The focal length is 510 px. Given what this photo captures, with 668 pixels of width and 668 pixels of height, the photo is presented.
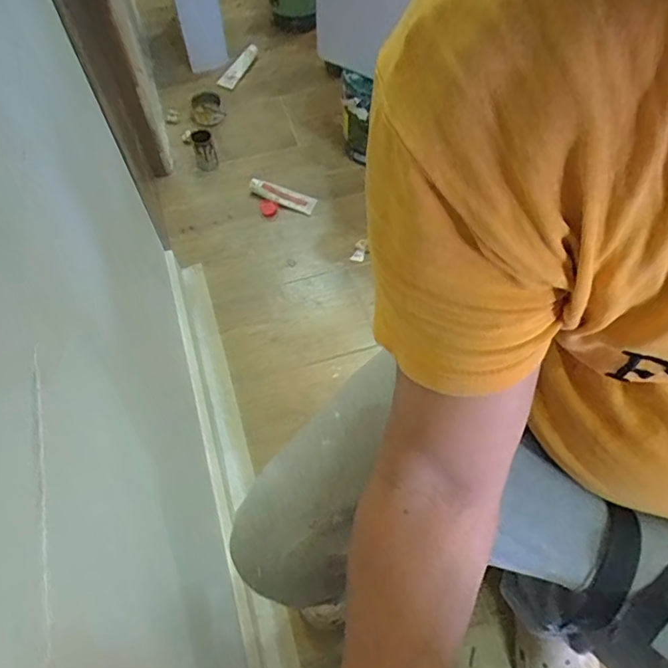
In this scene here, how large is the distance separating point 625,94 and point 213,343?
0.926 m

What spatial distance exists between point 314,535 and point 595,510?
229 mm

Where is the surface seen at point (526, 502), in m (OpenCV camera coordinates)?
(0.161, 0.141, 0.429)

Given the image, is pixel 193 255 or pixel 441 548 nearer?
pixel 441 548

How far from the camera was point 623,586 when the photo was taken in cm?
40.6

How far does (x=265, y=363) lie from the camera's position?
1.027 meters

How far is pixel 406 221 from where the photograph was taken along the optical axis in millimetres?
225

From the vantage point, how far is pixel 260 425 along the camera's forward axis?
0.965 m

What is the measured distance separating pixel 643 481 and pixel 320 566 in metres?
0.247

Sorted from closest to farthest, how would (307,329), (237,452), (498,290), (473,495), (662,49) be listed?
(662,49), (498,290), (473,495), (237,452), (307,329)

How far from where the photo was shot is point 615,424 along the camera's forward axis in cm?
35.5

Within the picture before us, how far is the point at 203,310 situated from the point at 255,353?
14.2 centimetres

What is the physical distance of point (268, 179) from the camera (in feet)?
4.141

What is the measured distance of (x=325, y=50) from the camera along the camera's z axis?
1199 millimetres

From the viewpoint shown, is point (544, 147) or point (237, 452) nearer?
point (544, 147)

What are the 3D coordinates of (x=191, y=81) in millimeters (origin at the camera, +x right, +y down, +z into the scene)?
(-386, -684, 1407)

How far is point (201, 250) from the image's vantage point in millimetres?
1152

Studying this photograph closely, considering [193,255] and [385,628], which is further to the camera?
[193,255]

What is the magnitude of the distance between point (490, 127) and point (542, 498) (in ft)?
1.122

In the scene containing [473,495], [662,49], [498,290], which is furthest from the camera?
[473,495]

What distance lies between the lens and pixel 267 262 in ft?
3.793

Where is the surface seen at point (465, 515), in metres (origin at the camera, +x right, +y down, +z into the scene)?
(0.086, 0.119, 0.337)

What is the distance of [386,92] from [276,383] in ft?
2.744
